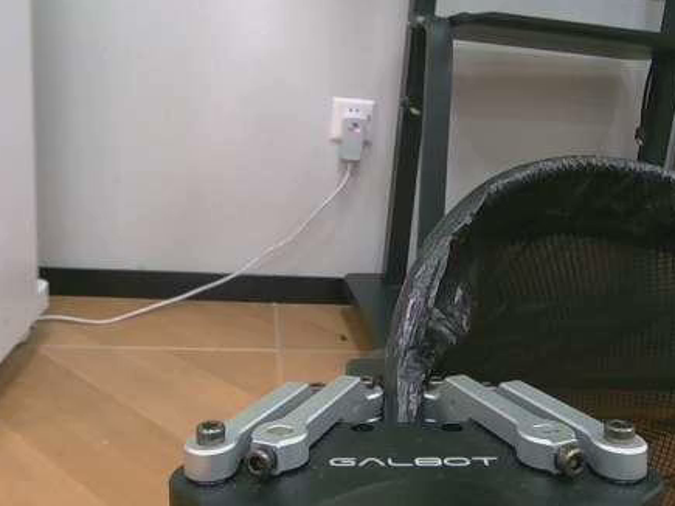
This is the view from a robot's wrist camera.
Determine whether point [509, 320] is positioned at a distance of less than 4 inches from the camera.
no
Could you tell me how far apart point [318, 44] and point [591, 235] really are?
approximately 39.3 inches
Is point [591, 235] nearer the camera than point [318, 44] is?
yes
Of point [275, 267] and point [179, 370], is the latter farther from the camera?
no
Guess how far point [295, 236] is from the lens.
approximately 49.7 inches
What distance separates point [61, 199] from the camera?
approximately 46.7 inches
